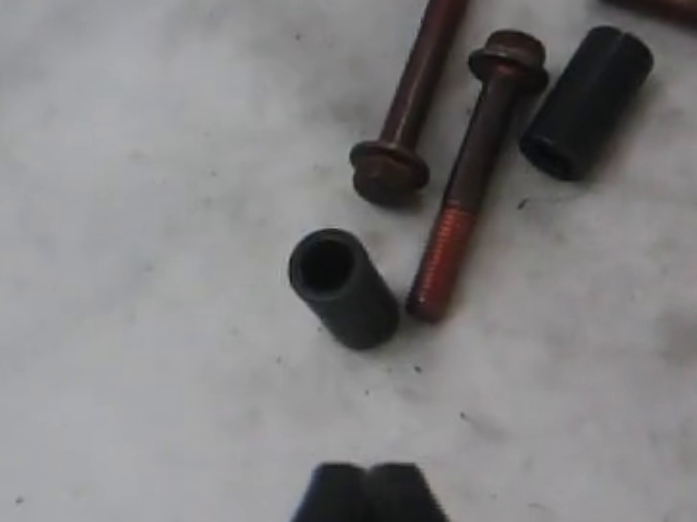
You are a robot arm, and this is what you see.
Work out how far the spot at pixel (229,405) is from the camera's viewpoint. Roughly 0.233 metres
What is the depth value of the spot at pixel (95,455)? Roughly 0.240 metres
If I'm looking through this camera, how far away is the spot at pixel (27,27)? Roughly 0.304 metres
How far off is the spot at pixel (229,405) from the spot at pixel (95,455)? Roughly 0.038 metres
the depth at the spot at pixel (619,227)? Roughly 0.220 metres
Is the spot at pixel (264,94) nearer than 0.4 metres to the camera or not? Yes
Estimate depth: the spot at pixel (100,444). Roughly 0.240 metres
